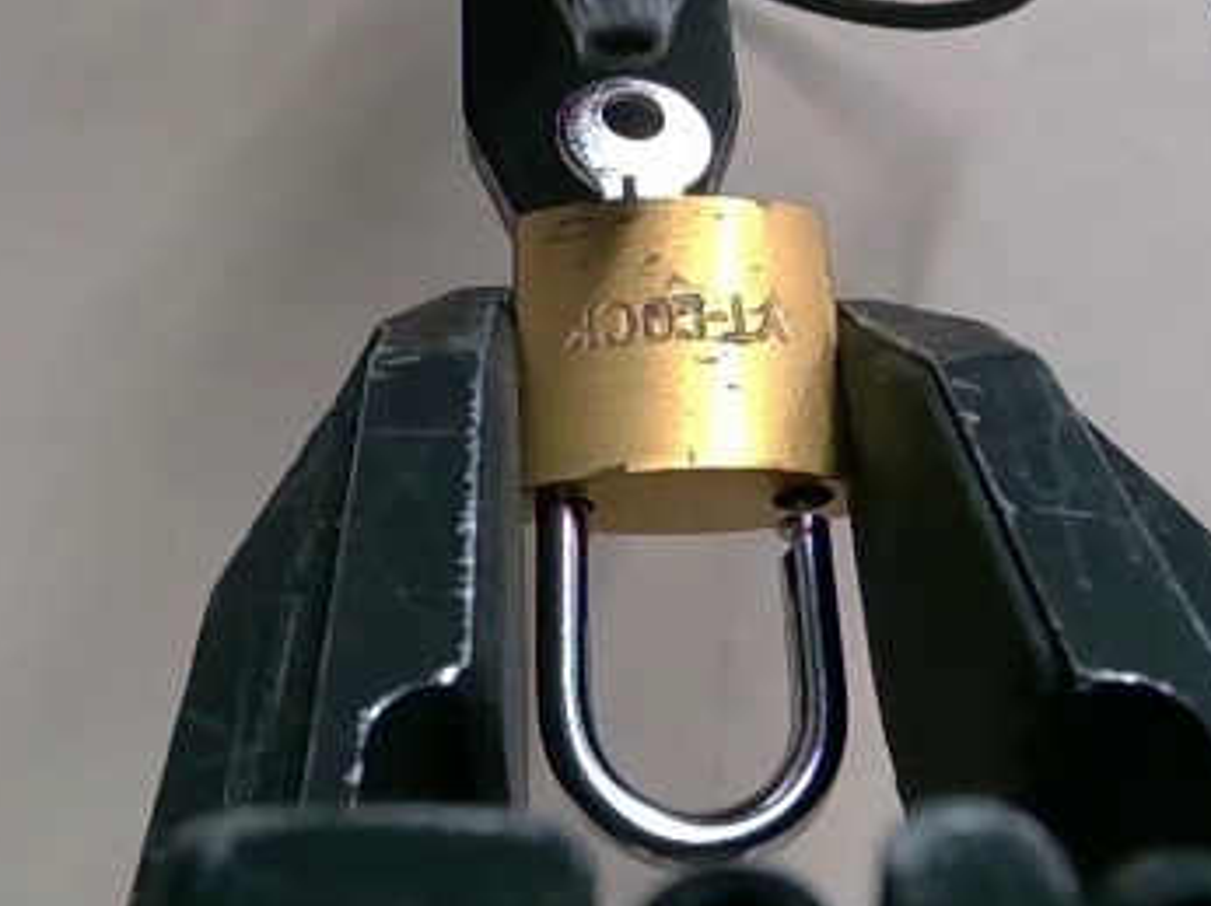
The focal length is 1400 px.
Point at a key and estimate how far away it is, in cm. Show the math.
Position in the image: (635, 148)
Endpoints: (558, 138), (712, 138)
Apparent size = 712 − 558 = 154 px
Real size ≈ 1.3 cm
Distance from the camera = focal length × real size / apparent size = 1400 × 1.3 / 154 = 11.8 cm
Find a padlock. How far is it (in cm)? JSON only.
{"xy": [673, 362], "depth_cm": 9.7}
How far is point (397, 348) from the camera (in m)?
0.091
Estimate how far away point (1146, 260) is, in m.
0.283
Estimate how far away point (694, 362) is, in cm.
9.7
